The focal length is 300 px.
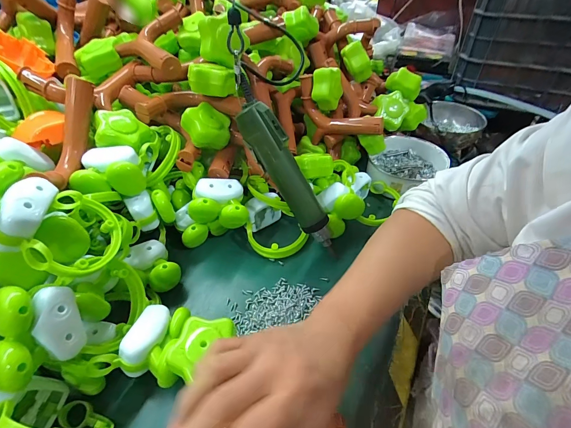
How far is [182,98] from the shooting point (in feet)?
1.471

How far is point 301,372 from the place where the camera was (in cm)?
21.3

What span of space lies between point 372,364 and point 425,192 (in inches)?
8.27

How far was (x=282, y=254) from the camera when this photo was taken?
0.462 meters

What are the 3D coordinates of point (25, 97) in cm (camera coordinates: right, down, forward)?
(-34.1, -15.3, 39.9)

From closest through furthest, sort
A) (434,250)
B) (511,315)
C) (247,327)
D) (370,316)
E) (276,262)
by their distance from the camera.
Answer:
(511,315) < (370,316) < (434,250) < (247,327) < (276,262)

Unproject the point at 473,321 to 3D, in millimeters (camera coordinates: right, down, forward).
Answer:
(136, 77, 220)

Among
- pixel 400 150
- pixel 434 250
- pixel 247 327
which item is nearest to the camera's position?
pixel 434 250

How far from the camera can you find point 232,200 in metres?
0.447

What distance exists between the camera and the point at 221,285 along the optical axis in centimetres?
43.8

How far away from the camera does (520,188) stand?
0.824 ft

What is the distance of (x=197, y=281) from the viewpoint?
1.452 ft

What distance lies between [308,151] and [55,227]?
0.399m

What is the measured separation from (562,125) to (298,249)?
329 mm

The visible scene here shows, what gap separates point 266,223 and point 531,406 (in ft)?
1.323

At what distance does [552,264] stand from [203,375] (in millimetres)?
245

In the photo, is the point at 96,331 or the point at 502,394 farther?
the point at 96,331

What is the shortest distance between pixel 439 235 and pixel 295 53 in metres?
0.413

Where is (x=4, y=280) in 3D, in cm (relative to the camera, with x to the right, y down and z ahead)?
(-26.3, 6.2, 28.5)

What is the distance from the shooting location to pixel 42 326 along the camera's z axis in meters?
0.261

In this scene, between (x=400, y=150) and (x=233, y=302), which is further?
(x=400, y=150)

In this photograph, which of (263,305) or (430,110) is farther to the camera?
(430,110)

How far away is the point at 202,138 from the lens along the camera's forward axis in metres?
0.418
